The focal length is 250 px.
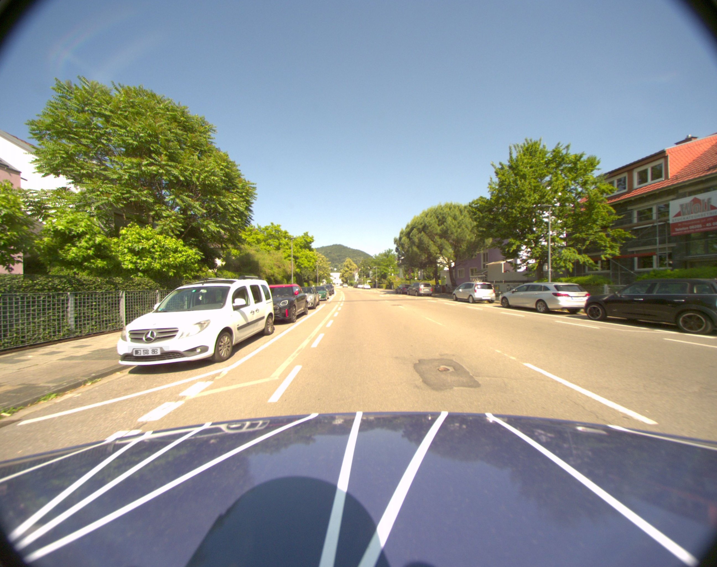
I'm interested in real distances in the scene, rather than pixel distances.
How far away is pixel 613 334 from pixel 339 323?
899 cm

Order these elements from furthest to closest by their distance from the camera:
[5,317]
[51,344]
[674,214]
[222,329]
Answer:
[674,214], [51,344], [5,317], [222,329]

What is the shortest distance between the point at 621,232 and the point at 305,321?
19.5 meters

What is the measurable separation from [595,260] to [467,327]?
56.7ft

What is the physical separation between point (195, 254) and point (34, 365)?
8057 millimetres

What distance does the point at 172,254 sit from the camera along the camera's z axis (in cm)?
1103

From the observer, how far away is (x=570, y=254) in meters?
15.7

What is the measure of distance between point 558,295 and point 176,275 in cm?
1699

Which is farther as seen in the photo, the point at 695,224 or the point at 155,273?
the point at 695,224

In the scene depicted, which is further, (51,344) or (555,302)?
(555,302)

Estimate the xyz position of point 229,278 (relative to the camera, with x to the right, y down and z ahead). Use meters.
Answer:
(-7.54, -0.48, 14.54)

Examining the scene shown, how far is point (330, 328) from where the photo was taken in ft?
31.5

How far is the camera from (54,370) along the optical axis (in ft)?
16.9

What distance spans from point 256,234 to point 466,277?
3018 centimetres

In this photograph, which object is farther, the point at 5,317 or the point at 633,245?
the point at 633,245

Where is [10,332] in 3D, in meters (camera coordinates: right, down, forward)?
(-7.96, 1.04, 5.74)

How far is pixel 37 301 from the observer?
620 cm

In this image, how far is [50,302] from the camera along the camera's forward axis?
254 inches

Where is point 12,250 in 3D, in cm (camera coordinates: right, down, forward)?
(-794, -80, 575)

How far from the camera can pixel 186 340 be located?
472 centimetres

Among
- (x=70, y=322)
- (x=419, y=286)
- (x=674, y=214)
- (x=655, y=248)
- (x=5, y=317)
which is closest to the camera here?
(x=5, y=317)

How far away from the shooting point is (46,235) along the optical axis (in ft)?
22.2

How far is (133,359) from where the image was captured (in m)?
4.29
